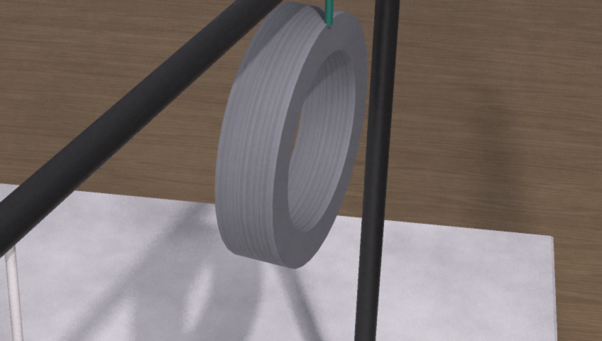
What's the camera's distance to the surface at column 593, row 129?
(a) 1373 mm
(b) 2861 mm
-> (b) 2861 mm
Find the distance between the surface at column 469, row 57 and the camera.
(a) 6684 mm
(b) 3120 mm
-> (b) 3120 mm
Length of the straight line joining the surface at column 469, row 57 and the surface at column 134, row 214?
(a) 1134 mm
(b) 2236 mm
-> (b) 2236 mm
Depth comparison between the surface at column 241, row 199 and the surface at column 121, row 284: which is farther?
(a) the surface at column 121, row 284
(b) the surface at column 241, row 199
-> (a) the surface at column 121, row 284
